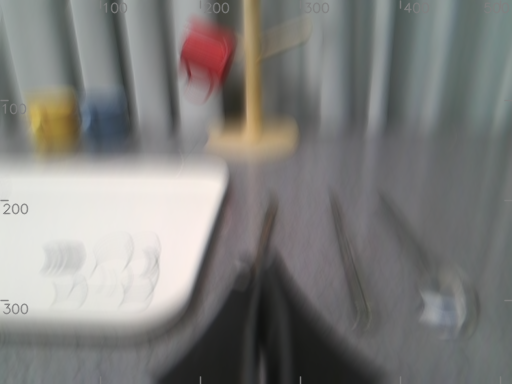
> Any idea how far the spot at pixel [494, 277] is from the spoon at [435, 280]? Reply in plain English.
~0.043 meters
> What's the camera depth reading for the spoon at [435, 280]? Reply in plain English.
Looks like 0.280 meters.
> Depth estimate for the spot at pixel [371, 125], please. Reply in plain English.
About 0.693 meters.
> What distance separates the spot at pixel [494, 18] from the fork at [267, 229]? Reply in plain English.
It's about 0.556 meters.
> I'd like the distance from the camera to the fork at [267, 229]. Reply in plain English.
0.343 meters or so.
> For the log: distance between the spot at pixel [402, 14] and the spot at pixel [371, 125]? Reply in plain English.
Approximately 0.180 meters.
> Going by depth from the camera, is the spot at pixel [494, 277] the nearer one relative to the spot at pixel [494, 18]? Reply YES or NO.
YES
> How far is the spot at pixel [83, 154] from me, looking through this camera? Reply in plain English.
Roughly 0.570 meters from the viewpoint.
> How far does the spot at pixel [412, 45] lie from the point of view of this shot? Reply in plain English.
Somewhere near 0.655 meters.
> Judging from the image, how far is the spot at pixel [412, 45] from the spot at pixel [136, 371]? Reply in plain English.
I'd say 0.639 meters.
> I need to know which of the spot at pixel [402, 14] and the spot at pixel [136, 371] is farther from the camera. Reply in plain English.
It's the spot at pixel [402, 14].
